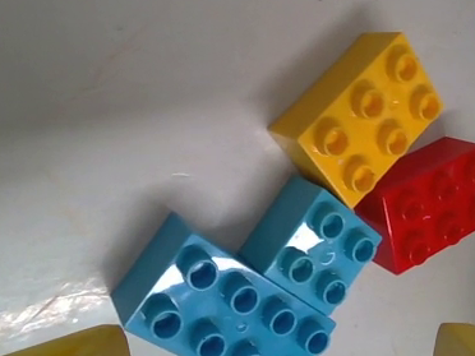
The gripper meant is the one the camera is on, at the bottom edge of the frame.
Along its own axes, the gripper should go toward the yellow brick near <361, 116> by 1.0 inches to the right and 0.8 inches up.
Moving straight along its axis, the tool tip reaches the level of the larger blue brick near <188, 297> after 1.6 inches.
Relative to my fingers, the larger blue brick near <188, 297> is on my left.
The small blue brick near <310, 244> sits 2.5 inches from the gripper's fingertips.
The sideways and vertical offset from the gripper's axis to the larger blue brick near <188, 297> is 1.0 inches to the left and 0.9 inches down.
